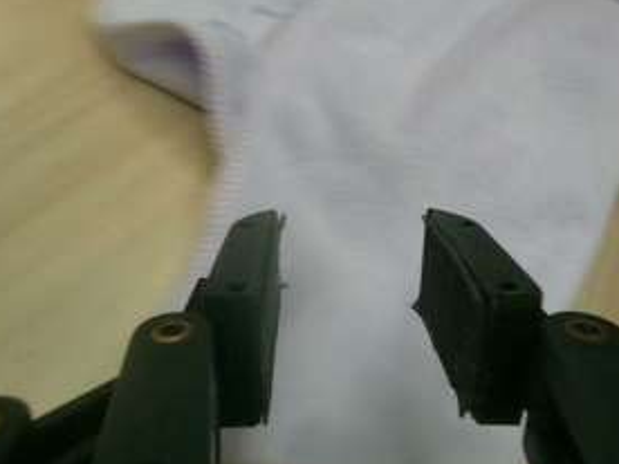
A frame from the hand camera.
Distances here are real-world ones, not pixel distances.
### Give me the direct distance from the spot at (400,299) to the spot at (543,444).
Roughly 9.1 centimetres.

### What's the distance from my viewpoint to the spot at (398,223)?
Close to 17.1 centimetres.

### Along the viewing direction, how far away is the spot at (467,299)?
Roughly 7.9 centimetres from the viewpoint.

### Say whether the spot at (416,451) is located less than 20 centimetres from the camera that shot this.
Yep

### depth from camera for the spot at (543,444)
It's roughly 6.7 centimetres from the lens.

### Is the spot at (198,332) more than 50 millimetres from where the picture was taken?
Yep

